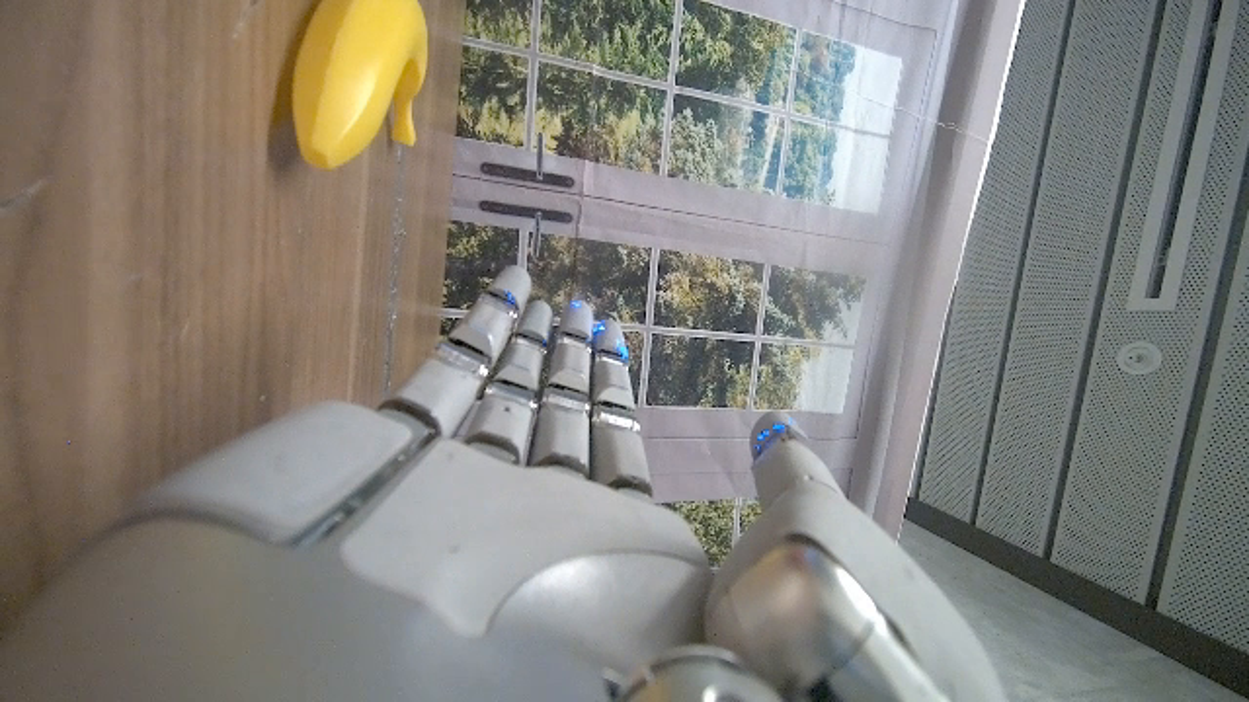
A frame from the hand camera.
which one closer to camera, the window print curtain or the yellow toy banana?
yellow toy banana

